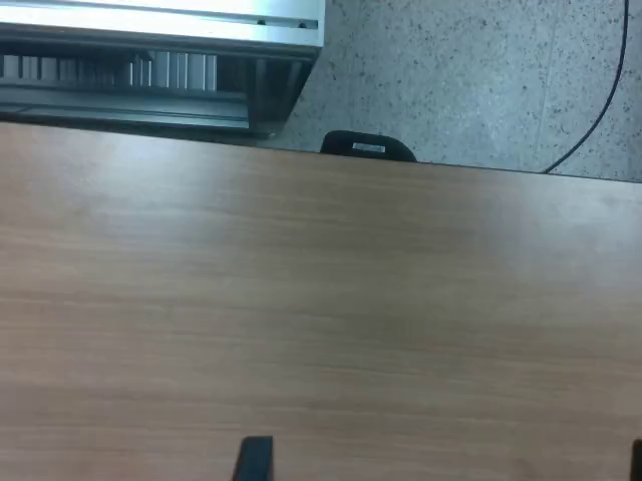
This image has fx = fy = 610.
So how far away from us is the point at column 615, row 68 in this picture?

125.4 cm

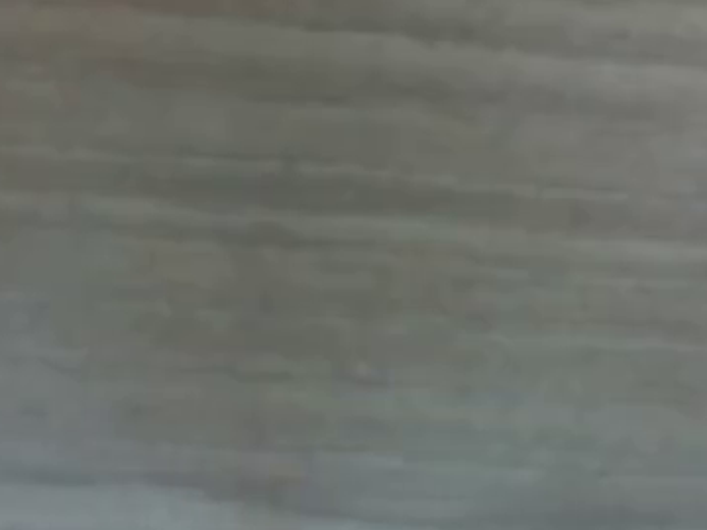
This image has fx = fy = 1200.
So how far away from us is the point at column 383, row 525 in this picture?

15.7 cm

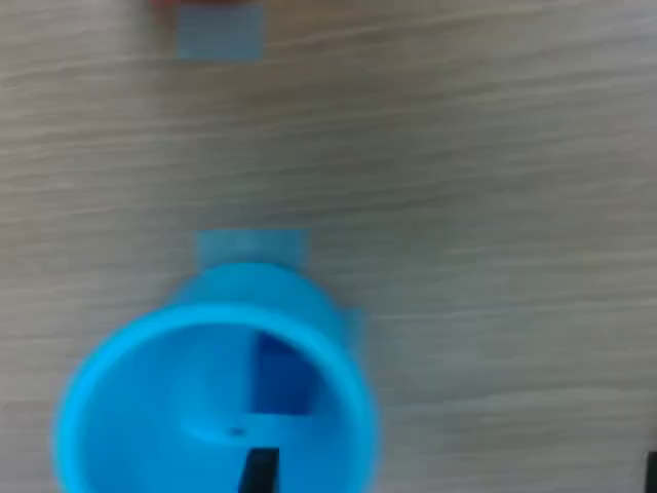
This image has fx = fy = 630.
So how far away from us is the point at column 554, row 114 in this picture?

24.2 cm

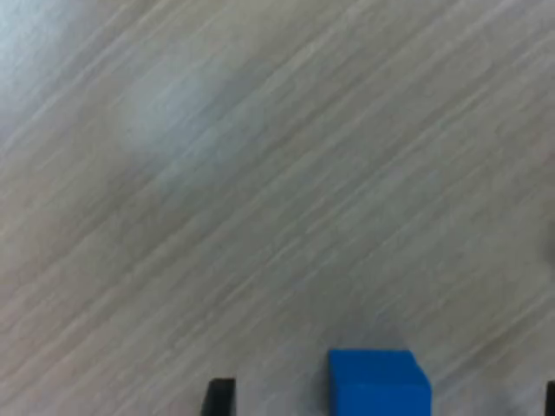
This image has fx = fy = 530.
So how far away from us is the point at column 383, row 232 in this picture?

16.1 cm

